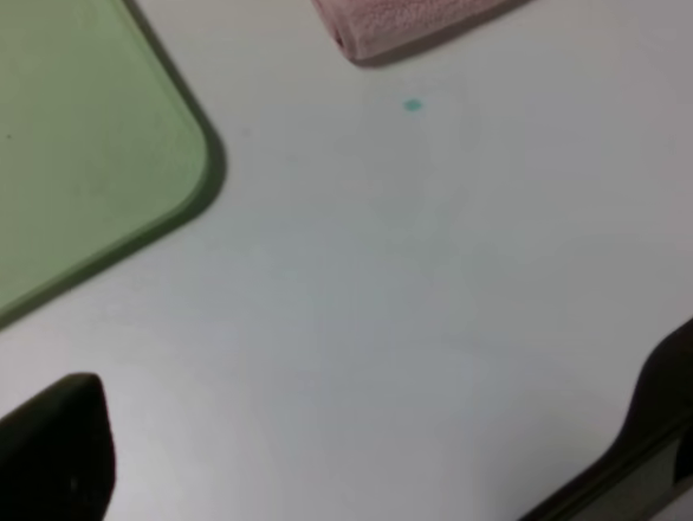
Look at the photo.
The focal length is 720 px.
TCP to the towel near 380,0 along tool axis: 269 mm
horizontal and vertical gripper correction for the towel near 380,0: left 2 mm, up 46 mm
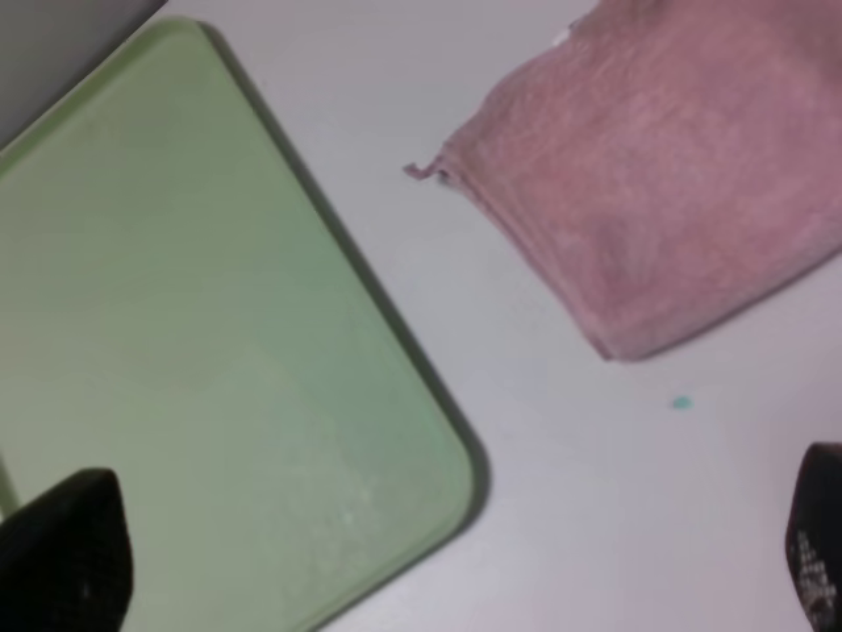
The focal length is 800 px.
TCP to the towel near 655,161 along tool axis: 290 mm
